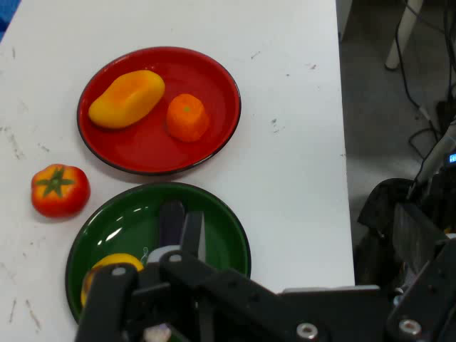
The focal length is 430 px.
Query: Is the orange @ (187,117) more than 2 inches in width? Write 1 for yes and 0 for no.
Result: 1
Query: If I drew a straight line from the orange @ (187,117) to the green plate @ (122,226), how long would it be? Roughly is fine.
Result: About 7 inches.
Query: depth of the green plate @ (122,226)
Roughly is fine.
Result: About 22 inches.
